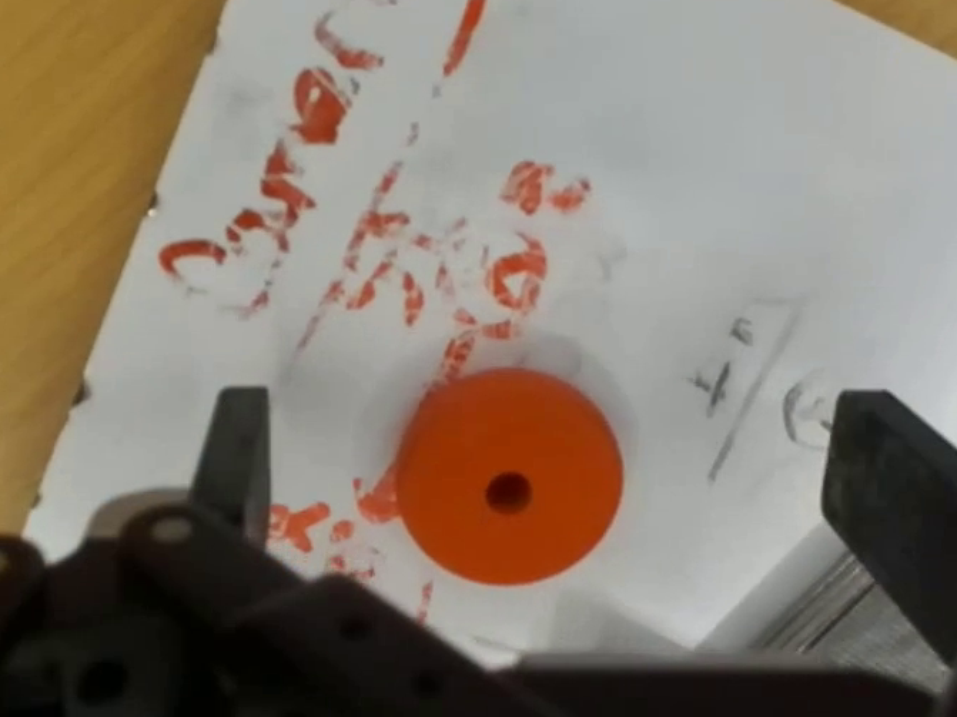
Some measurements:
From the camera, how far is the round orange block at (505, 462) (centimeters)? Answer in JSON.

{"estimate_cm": 17.0}

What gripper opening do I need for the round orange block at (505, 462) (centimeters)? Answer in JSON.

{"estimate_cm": 3.7}

